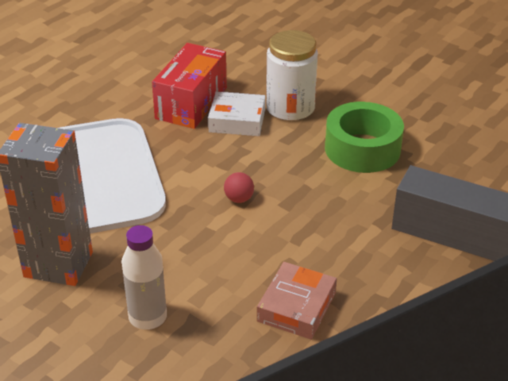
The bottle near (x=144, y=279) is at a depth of 107 centimeters.
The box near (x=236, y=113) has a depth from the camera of 143 centimeters.
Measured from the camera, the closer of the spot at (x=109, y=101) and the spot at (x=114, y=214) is the spot at (x=114, y=214).
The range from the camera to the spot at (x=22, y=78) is 155 centimeters.
